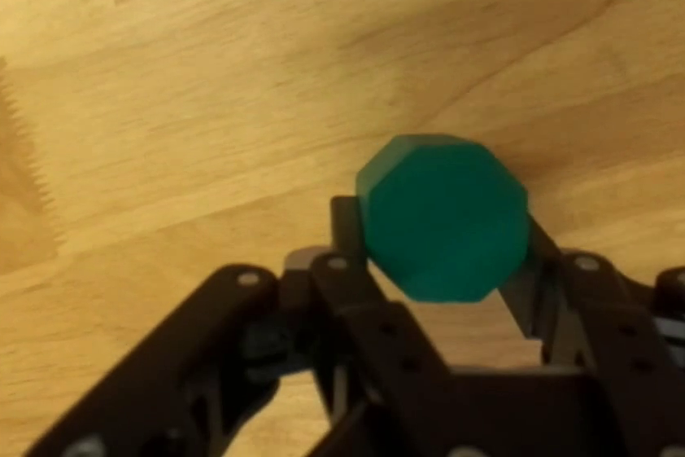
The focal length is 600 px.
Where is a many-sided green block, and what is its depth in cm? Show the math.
Pixel: (441, 194)
Edge pixels: (362, 218), (529, 218)
Apparent span = 529 − 362 = 167 px
Actual span ≈ 3.9 cm
Depth = focal length × actual span / apparent span = 600 × 3.9 / 167 = 14.0 cm
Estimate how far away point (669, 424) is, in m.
0.074
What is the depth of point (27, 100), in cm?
21.7
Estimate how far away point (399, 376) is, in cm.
8.5
